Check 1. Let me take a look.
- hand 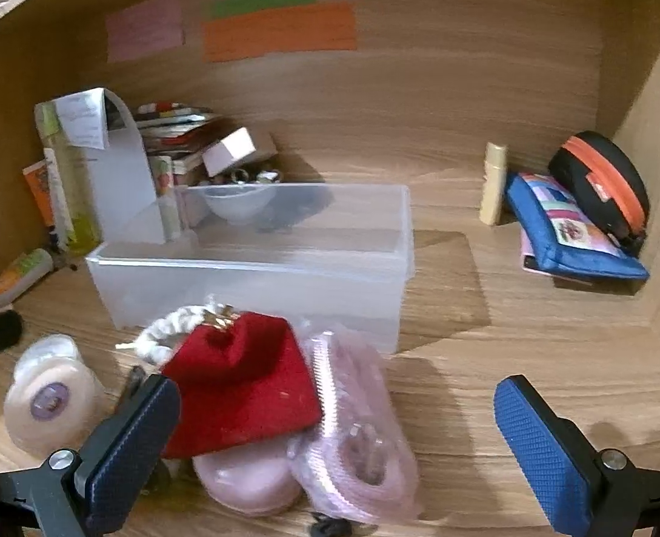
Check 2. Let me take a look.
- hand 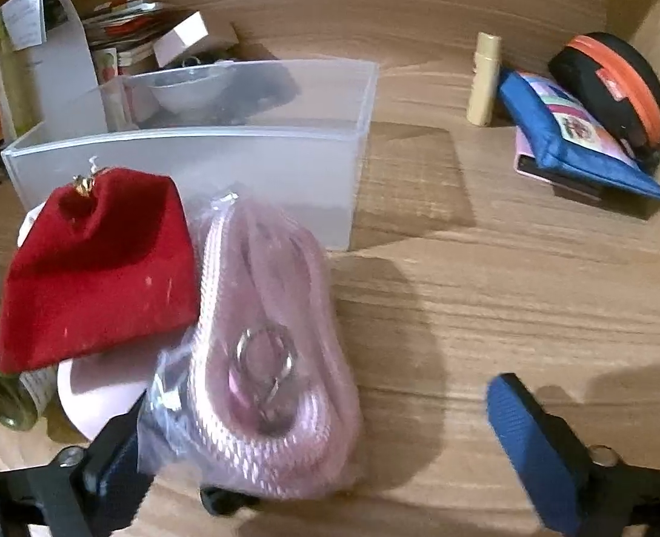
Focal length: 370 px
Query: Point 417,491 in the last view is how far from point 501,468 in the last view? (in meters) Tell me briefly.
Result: Looks like 0.035 meters.
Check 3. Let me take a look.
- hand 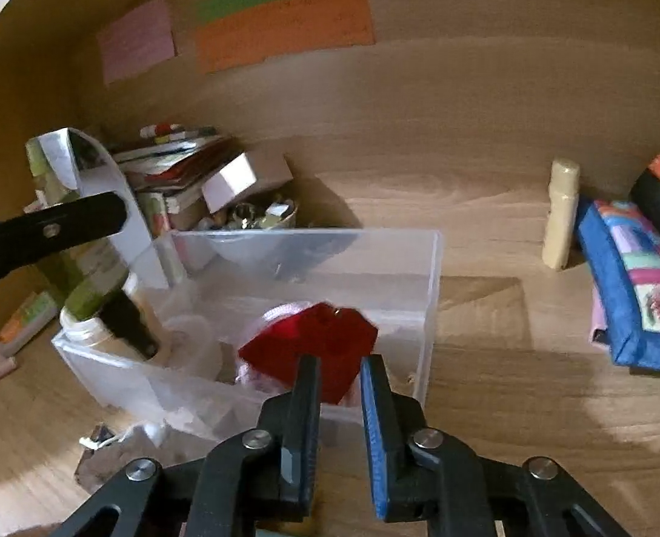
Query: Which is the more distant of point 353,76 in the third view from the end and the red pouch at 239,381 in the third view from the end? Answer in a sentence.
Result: Point 353,76 in the third view from the end sits farther back.
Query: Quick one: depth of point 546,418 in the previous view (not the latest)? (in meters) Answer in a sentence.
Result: It's roughly 0.077 meters from the lens.
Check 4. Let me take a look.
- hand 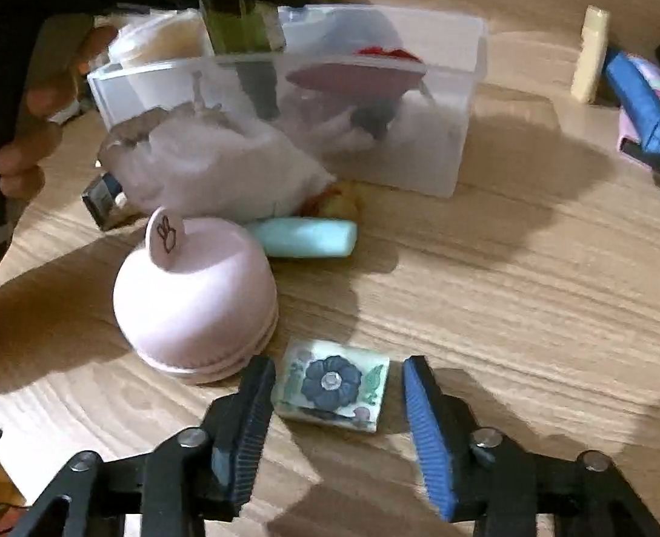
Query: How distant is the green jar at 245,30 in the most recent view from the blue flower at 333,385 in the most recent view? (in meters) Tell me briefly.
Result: Straight line: 0.174 meters.
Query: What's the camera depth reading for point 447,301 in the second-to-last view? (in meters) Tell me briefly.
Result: Approximately 0.308 meters.
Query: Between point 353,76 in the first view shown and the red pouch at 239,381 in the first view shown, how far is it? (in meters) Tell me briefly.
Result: Around 0.394 meters.
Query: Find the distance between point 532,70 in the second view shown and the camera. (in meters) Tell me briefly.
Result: Roughly 0.337 meters from the viewpoint.
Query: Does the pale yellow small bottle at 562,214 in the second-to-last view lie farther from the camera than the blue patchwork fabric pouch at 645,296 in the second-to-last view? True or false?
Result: true
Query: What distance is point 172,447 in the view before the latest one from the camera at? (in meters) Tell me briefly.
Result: Around 0.162 meters.
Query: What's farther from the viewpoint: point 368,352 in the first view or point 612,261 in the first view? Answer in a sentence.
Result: The more distant is point 612,261 in the first view.
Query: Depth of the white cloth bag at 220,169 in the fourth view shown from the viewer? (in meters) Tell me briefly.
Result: 0.136 meters or so.
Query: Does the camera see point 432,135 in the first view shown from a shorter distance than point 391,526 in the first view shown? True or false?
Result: false
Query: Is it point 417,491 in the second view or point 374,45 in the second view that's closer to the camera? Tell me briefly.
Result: Closer: point 417,491 in the second view
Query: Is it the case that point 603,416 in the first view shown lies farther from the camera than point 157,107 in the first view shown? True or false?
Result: false
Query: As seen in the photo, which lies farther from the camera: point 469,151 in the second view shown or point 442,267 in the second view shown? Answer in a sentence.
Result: That would be point 469,151 in the second view shown.
